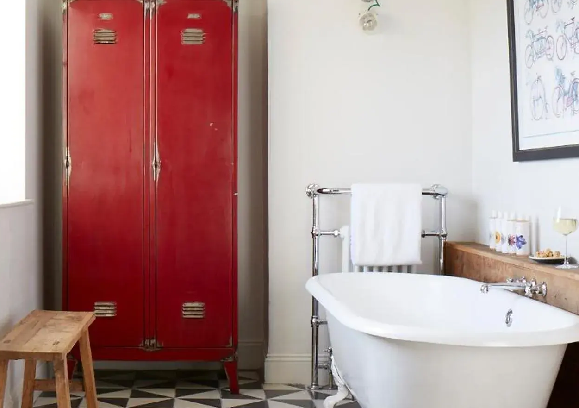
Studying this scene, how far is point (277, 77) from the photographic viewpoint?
4.21m

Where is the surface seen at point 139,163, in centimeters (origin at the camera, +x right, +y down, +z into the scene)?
(-82, -22, 391)

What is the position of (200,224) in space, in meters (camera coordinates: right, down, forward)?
(-0.49, 0.11, 3.97)

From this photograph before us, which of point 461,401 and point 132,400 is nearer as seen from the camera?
point 461,401

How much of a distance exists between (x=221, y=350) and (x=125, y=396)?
57cm

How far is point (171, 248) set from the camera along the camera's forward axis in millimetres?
3959

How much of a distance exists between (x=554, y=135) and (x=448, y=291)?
2.82ft

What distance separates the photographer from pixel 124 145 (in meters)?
3.90

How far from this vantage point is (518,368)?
2.53m

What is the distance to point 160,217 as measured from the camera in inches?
155

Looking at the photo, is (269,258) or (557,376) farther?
(269,258)

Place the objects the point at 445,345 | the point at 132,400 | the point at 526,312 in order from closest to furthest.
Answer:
the point at 445,345 → the point at 526,312 → the point at 132,400

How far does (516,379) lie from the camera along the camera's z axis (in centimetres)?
254

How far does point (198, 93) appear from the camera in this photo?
12.9 ft

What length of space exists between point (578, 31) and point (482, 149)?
1161 millimetres

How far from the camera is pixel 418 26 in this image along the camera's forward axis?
14.1 ft

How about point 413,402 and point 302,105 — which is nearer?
point 413,402

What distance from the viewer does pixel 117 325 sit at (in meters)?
3.92

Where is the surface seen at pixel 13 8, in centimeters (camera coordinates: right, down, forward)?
(-136, -97, 344)

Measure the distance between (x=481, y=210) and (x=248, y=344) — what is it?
5.23ft

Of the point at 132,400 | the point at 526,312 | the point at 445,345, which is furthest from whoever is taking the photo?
the point at 132,400

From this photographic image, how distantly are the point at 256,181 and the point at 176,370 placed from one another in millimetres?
1257

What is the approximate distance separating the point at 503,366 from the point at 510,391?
10 centimetres
